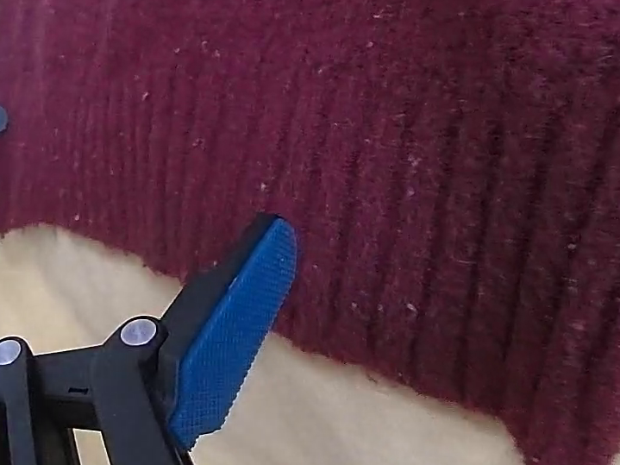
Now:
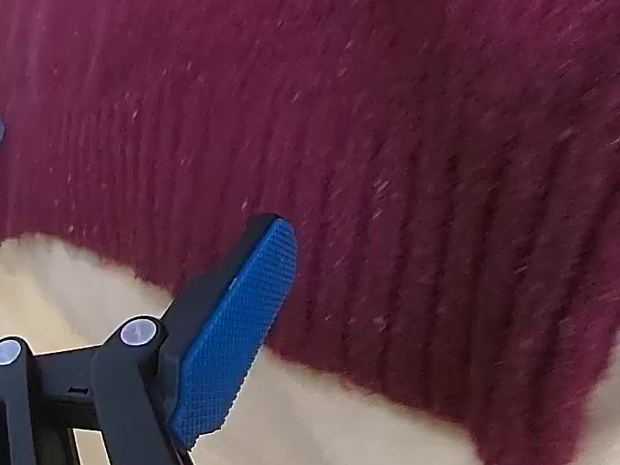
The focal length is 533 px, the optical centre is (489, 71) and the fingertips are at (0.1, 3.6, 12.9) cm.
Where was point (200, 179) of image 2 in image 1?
[215, 160]
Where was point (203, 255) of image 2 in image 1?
[217, 242]
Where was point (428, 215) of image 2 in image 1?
[468, 191]
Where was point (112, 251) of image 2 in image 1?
[120, 240]
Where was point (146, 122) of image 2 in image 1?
[157, 104]
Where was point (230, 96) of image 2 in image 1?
[248, 72]
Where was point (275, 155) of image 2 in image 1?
[297, 133]
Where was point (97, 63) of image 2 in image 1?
[106, 45]
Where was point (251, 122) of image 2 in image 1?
[271, 98]
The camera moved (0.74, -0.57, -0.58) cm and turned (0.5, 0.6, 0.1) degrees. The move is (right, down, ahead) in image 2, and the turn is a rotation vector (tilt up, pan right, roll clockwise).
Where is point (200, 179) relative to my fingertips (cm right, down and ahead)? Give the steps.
In image 1: (215, 160)
Lens distortion: too large to triangulate
Estimated depth ~ 14.7 cm
Right of the camera ~ -9.1 cm
Down from the camera ~ 3.4 cm
Offset = (right, down, depth) - fingertips = (-9.1, 3.4, 14.7) - (0.1, 3.6, 12.9) = (-9.2, -0.2, 1.8) cm
Is that point where the fingertips would close? no
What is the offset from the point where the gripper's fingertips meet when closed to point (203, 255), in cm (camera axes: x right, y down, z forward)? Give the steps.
In image 1: (217, 242)
Lens distortion: too large to triangulate
Estimated depth ~ 14.0 cm
Right of the camera ~ -8.8 cm
Down from the camera ~ 5.7 cm
Offset = (right, down, depth) - fingertips = (-8.8, 5.7, 14.0) - (0.1, 3.6, 12.9) = (-8.9, 2.1, 1.1) cm
Is that point where the fingertips would close? no
